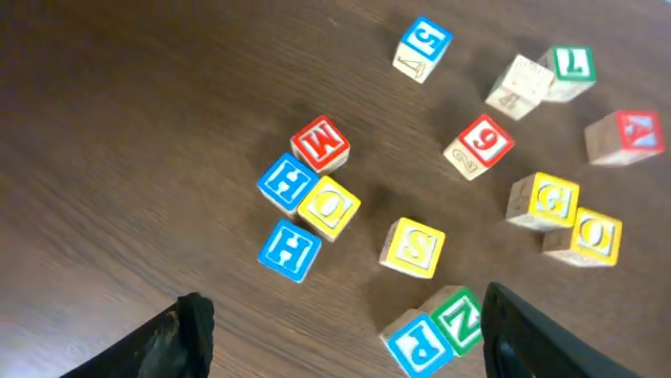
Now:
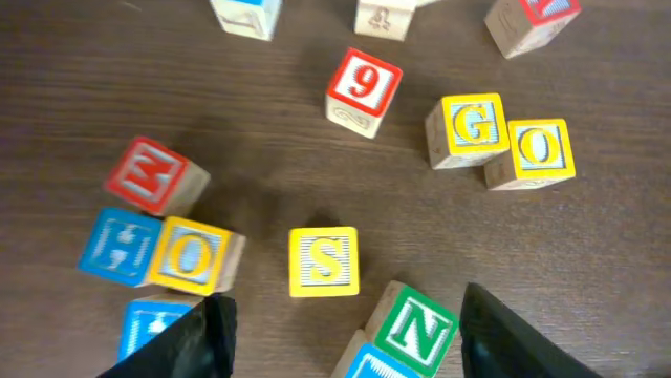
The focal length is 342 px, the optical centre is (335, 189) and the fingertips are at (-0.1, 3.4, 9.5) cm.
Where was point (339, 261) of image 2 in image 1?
[426, 252]
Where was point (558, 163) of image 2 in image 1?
[605, 251]
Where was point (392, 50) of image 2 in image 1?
[508, 125]
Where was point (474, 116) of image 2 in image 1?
[555, 193]
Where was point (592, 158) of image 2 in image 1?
[632, 263]
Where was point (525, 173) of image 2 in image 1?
[578, 248]
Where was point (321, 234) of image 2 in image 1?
[420, 229]
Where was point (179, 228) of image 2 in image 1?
[328, 185]
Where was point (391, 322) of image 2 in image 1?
[446, 307]
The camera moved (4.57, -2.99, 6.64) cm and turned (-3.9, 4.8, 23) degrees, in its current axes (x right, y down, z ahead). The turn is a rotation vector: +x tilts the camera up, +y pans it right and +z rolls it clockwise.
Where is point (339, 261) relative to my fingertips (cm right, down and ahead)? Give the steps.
Match in image 1: (426, 252)
Lens distortion: small
Corrected for the turn = (426, 252) rotated by (3.9, -4.8, -23) degrees = (408, 194)
Disparity in x = 408 - 339 = 69 px
Pixels from centre = 408 - 335 = 73 px
Depth = (focal length · move right - pixels from centre · move ahead) / disparity = (342 · 4.57 - 73 · 6.64) / 69 = (1562.94 - 484.72) / 69 = 1078.22 / 69 = 15.6 cm
Right of the camera = (x - centre x) · depth / focal length = (339 - 335) · 15.6 / 342 = 0.2 cm
Down from the camera = (y - centre y) · depth / focal length = (261 - 189) · 15.6 / 342 = 3.3 cm
Offset = (right, down, depth) - fingertips = (0.2, 3.3, 15.6) - (-0.1, 3.4, 9.5) = (0.3, -0.1, 6.1) cm
Would closing now pinch that exact spot? no
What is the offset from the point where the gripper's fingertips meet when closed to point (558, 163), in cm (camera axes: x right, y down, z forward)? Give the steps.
Match in image 1: (605, 251)
Lens distortion: small
Corrected for the turn = (605, 251) rotated by (3.9, -4.8, -23) degrees = (560, 127)
Disparity in y = 127 - 163 = -36 px
Pixels from centre = 127 - 189 = -62 px
Depth = (focal length · move down - pixels from centre · move ahead) / disparity = (342 · (-2.99) - (-62) · 6.64) / (-36) = (-1022.58 - (-411.68)) / (-36) = -610.9 / (-36) = 17.0 cm
Right of the camera = (x - centre x) · depth / focal length = (558 - 335) · 17.0 / 342 = 11.1 cm
Down from the camera = (y - centre y) · depth / focal length = (163 - 189) · 17.0 / 342 = -1.3 cm
Offset = (right, down, depth) - fingertips = (11.1, -1.3, 17.0) - (-0.1, 3.4, 9.5) = (11.2, -4.7, 7.5) cm
Would closing now pinch that exact spot? no
